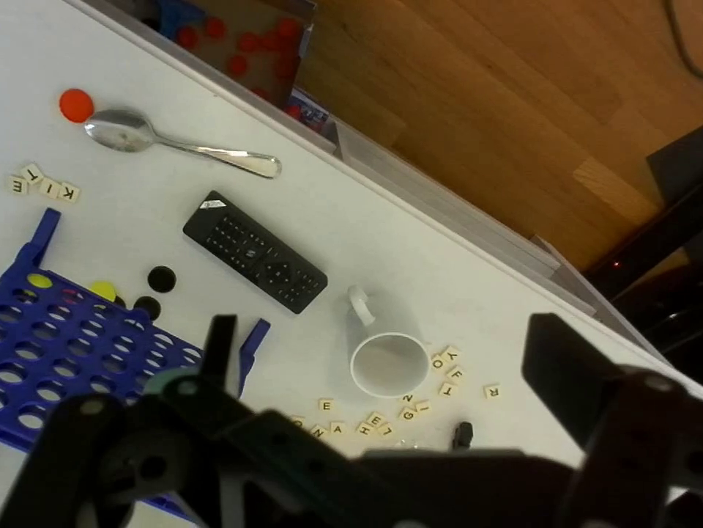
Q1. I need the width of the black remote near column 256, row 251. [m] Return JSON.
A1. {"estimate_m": 0.057}

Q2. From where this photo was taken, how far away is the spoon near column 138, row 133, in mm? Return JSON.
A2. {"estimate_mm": 525}

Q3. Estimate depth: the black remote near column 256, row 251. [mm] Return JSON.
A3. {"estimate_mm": 574}

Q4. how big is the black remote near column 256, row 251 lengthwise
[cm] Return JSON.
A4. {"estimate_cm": 16.1}

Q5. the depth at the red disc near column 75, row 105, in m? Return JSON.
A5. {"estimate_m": 0.534}

